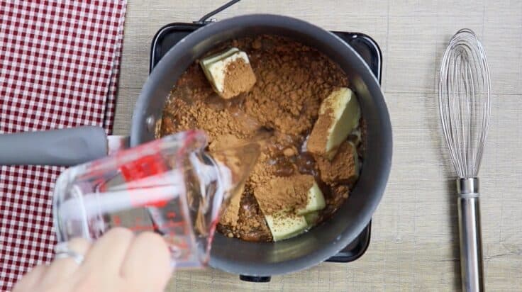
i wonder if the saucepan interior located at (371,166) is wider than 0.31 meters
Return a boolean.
False
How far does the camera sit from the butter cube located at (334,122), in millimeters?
Roughly 634 millimeters from the viewpoint.
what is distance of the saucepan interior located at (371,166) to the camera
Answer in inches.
25 inches or so.
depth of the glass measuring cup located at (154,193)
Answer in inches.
About 21 inches.
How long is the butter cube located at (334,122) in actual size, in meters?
I'd guess 0.06 meters.
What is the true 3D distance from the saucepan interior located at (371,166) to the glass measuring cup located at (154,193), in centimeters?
Straight line: 18 centimeters.
